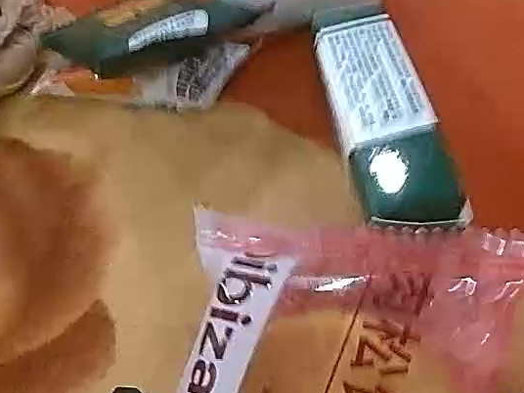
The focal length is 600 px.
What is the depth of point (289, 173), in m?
0.16
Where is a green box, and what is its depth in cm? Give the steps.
Position in the image: (390, 115)
Edges: (337, 141), (431, 107)
Span in the image = √((431 - 337)² + (141 - 107)²) = 100 px
Real span ≈ 2.2 cm
Distance from the camera = focal length × real span / span in the image = 600 × 2.2 / 100 = 13.2 cm
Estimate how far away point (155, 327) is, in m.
0.14
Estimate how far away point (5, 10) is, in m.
0.19
